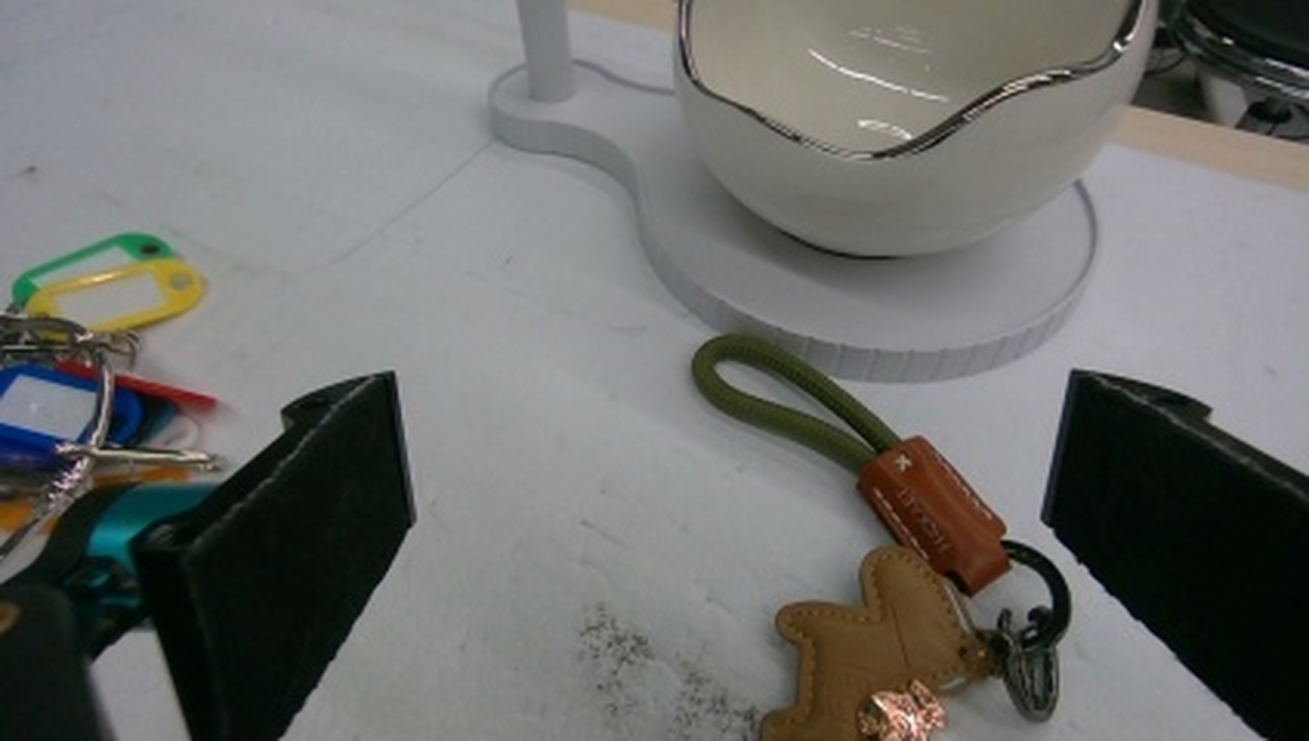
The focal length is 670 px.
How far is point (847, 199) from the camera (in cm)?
18.0
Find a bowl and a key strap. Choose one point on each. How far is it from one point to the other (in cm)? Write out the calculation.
Bowl: at (909, 106), depth ≈ 25.4 cm
Key strap: at (933, 514), depth ≈ 17.0 cm
Gap in the image plane ≈ 13.9 cm
Depth gap = 25.4 − 17.0 = 8.4 cm
Total distance = √(gap in the image plane² + depth gap²) = √(13.9² + 8.4²) = 16.2 cm
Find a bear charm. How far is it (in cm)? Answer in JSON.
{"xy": [872, 649], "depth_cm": 15.3}
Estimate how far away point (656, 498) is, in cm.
18.8
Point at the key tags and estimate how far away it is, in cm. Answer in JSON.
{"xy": [94, 362], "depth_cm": 19.6}
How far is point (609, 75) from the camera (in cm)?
30.9
